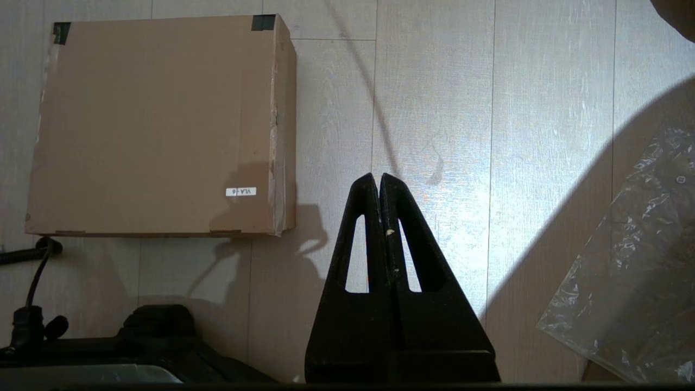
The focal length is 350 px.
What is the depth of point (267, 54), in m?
0.49
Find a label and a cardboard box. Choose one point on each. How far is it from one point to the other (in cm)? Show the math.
Label: pixel (235, 191), depth ≈ 46.3 cm
Cardboard box: pixel (165, 151), depth ≈ 47.6 cm
Difference across the image ≈ 11.5 cm
Depth difference = 47.6 − 46.3 = 1.3 cm
Straight-line distance = √(difference across the image² + depth difference²) = √(11.5² + 1.3²) = 11.6 cm
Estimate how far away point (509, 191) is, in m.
0.61
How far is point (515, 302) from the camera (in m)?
0.61
